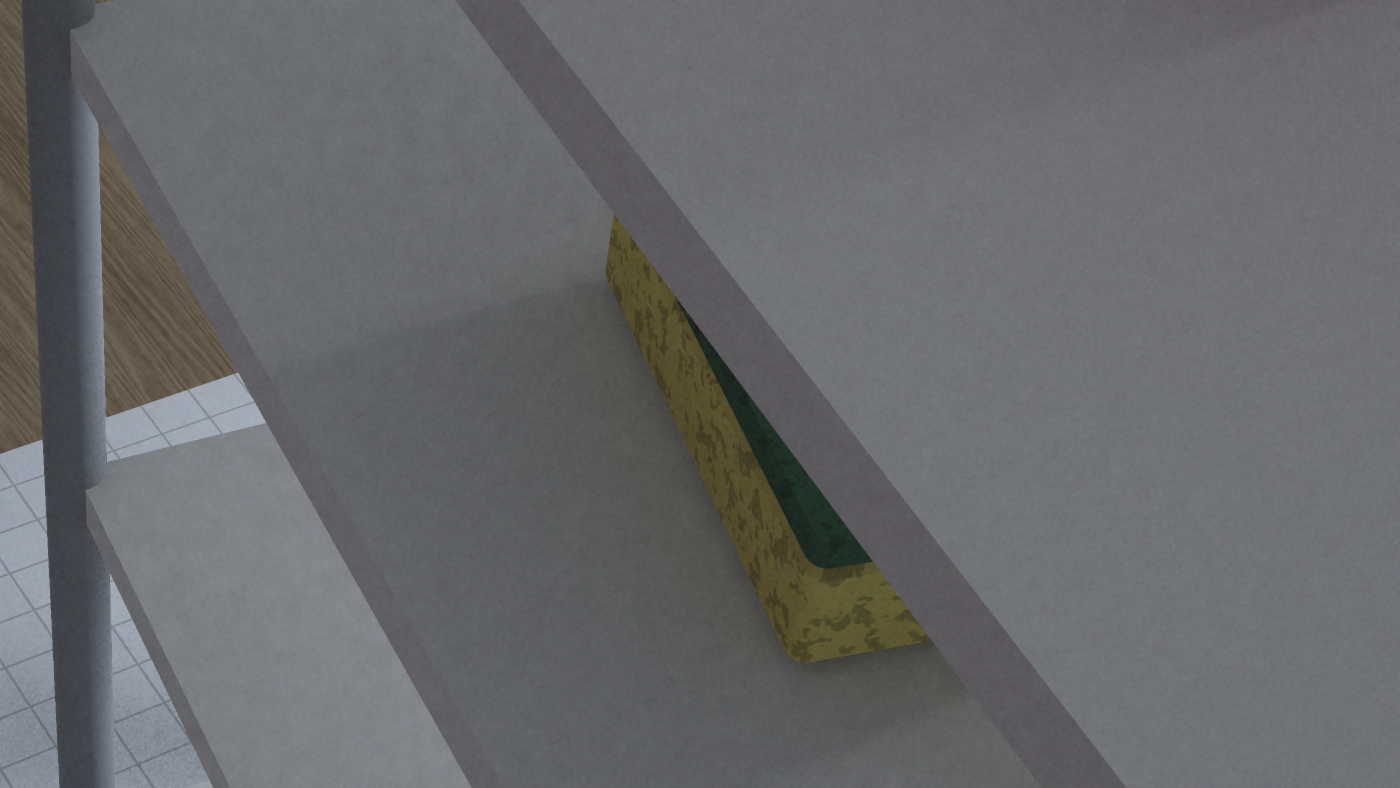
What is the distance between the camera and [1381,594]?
0.280m

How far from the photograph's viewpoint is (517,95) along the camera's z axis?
555 mm

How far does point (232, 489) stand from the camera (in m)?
0.648

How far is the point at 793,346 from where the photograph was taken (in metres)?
0.298

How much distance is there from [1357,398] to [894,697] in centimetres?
15.4

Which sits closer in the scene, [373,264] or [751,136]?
[751,136]

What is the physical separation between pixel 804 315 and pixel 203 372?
1722mm

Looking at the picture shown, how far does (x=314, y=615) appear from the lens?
0.621 metres

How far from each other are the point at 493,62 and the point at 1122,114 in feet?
0.806

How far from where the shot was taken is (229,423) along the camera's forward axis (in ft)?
3.512

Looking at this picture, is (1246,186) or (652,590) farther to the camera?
(652,590)

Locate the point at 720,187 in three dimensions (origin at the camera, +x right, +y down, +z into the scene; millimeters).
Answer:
(2, -25, 318)

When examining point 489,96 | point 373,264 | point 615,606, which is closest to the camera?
point 615,606

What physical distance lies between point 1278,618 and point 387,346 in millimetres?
248

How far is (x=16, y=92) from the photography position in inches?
86.70

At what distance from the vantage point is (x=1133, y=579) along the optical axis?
0.277 metres

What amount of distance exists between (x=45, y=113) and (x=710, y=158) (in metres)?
0.283

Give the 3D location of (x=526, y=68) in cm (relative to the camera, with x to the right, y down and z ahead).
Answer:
(-2.3, -4.2, 34.4)

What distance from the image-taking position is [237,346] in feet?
1.623

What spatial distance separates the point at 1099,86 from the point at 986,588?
0.315ft

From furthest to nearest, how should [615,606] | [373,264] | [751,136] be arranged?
[373,264]
[615,606]
[751,136]

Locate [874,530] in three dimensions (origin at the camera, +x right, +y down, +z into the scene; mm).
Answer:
(19, 15, 289)
